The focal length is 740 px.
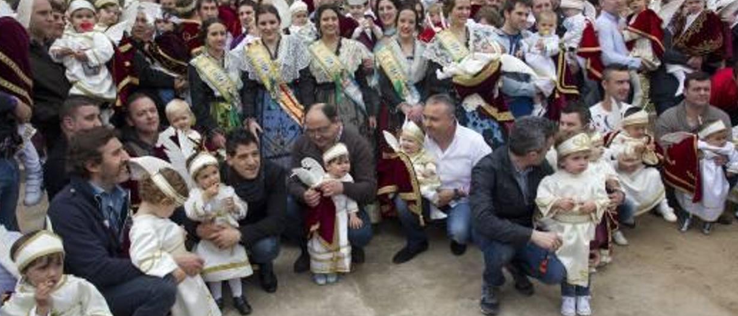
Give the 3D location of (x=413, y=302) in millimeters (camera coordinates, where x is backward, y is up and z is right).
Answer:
(-4277, -838, 257)

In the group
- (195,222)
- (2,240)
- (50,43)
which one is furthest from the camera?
(50,43)

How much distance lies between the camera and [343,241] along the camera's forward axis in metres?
4.48

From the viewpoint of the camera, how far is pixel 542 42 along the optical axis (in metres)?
5.47

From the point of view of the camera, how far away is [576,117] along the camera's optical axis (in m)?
4.73

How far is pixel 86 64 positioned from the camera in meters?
4.90

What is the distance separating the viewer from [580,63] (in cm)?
614

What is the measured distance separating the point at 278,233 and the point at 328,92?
1509 millimetres

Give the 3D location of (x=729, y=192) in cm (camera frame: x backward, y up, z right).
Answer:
(-545, -26, 266)

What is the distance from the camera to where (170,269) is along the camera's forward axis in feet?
11.6

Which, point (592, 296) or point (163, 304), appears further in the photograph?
point (592, 296)

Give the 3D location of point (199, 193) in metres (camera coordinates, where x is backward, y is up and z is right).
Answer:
(-3.96, -0.19, -0.91)

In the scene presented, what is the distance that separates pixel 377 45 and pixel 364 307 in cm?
239

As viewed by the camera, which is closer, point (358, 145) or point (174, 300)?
point (174, 300)

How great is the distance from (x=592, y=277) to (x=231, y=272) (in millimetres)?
2173

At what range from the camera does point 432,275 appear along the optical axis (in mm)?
4614

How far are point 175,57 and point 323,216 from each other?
2177 mm

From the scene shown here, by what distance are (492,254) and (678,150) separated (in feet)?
6.51

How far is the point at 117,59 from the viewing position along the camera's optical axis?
517cm

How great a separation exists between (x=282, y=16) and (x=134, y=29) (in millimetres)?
1459

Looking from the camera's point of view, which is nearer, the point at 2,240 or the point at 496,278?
the point at 2,240

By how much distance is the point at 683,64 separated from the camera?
6.09 m

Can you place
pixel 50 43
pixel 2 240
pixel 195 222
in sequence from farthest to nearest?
1. pixel 50 43
2. pixel 195 222
3. pixel 2 240
